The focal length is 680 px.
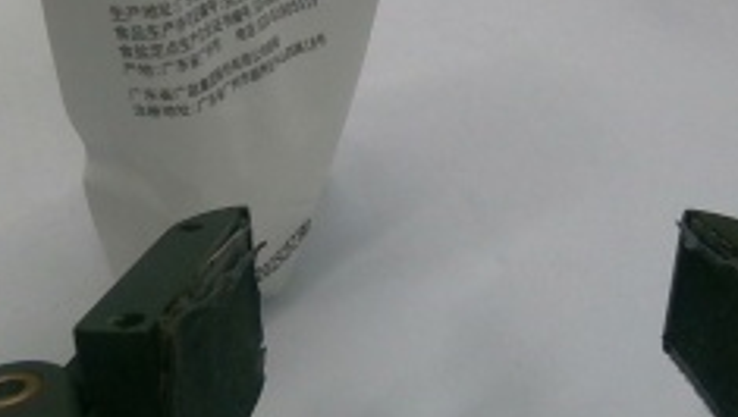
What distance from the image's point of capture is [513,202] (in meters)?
0.188

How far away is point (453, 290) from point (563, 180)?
57 millimetres

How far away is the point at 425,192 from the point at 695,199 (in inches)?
3.20

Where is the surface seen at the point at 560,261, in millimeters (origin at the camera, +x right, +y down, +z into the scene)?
(50, 14, 173)

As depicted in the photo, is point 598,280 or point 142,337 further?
point 598,280

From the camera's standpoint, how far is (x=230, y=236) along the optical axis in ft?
0.312

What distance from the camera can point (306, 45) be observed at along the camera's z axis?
0.136 m

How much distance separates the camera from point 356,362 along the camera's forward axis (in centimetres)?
14.6

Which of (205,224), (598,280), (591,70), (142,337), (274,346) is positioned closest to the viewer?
(142,337)

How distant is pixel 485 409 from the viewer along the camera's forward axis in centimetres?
14.0

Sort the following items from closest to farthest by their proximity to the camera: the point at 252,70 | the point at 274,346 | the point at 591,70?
the point at 252,70 < the point at 274,346 < the point at 591,70

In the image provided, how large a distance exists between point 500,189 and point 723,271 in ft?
0.343

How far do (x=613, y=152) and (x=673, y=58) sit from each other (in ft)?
0.230

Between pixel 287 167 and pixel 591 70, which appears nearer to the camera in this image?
pixel 287 167

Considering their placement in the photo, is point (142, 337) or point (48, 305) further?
point (48, 305)

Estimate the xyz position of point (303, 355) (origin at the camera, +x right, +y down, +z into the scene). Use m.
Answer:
(-0.014, 0.032, 0.146)

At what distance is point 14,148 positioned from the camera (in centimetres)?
18.7

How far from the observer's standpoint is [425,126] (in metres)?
0.209

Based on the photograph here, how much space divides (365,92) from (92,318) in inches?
6.09

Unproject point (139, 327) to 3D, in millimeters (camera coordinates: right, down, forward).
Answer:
(-24, 13, 72)

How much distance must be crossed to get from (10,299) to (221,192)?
0.192 ft

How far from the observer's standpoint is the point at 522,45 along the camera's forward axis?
9.79 inches

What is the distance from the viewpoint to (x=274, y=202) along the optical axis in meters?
0.144
